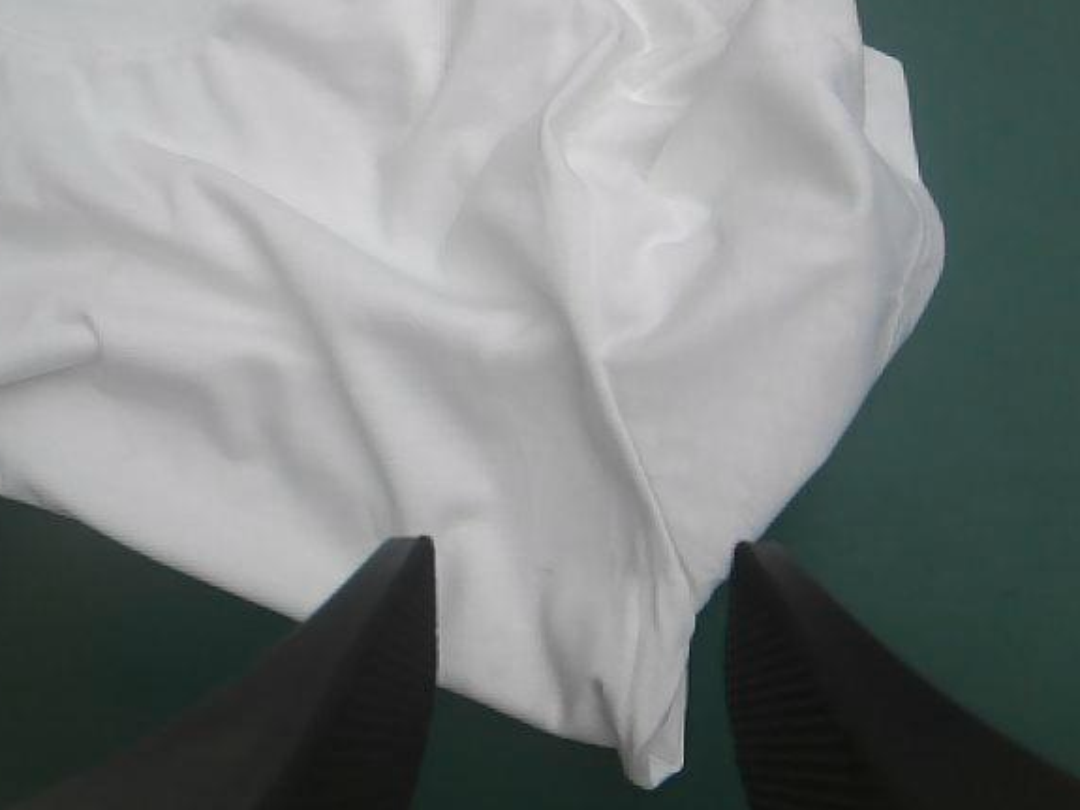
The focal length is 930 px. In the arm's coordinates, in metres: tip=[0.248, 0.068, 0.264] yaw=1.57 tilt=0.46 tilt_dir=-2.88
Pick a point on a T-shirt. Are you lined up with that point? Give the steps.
T-shirt: pixel (524, 260)
Going straight down, the gripper lands at: (639, 511)
Gap right in the picture ~ -0.039 m
Gap up in the picture ~ 0.079 m
Picture right, in the arm's axes = (cos(yaw), sin(yaw)) = (cos(1.57), sin(1.57)) = (0.001, 1.000)
Picture up, in the arm's axes = (-sin(yaw), cos(yaw)) = (-1.000, 0.001)
Move = gap right * picture right + gap up * picture up = -0.039 * (0.001, 1.000) + 0.079 * (-1.000, 0.001) = (-0.079, -0.039) m
Goal = tip + move = (0.248, 0.068) + (-0.079, -0.039) = (0.169, 0.029) m
Distance to move = sqrt((-0.079)**2 + (-0.039)**2) = 0.088 m
Lined up (within 0.02 m)? 0.088 >= 0.02, so no
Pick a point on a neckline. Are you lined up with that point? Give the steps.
Neckline: pixel (66, 19)
Going straight down, the gripper lands at: (639, 511)
Gap right in the picture ~ -0.207 m
Gap up in the picture ~ 0.167 m
Picture right, in the arm's axes = (cos(yaw), sin(yaw)) = (cos(1.57), sin(1.57)) = (0.001, 1.000)
Picture up, in the arm's axes = (-sin(yaw), cos(yaw)) = (-1.000, 0.001)
Move = gap right * picture right + gap up * picture up = -0.207 * (0.001, 1.000) + 0.167 * (-1.000, 0.001) = (-0.167, -0.207) m
Goal = tip + move = (0.248, 0.068) + (-0.167, -0.207) = (0.081, -0.139) m
Distance to move = sqrt((-0.167)**2 + (-0.207)**2) = 0.266 m
Lined up (within 0.02 m)? 0.266 >= 0.02, so no
